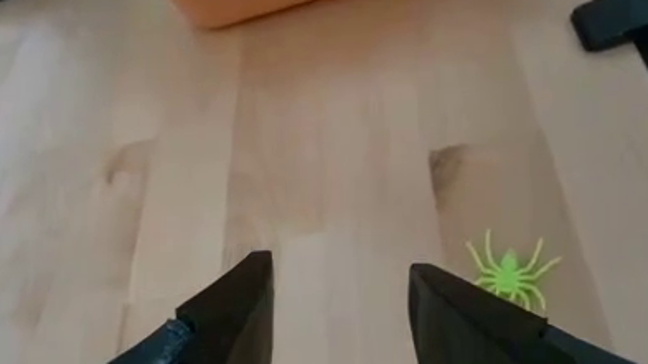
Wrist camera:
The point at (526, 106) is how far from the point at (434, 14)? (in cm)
Around 8.0 centimetres.
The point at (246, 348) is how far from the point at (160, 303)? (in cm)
Around 17.1 centimetres.
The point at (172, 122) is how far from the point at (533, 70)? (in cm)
Around 18.6 centimetres.
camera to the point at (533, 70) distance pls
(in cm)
Around 24.5 centimetres.
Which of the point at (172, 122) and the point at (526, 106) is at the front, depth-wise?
The point at (526, 106).
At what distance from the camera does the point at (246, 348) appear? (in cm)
Around 7.2 centimetres.
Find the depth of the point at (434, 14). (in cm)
Around 28.4 centimetres.
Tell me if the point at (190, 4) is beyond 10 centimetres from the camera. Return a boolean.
True
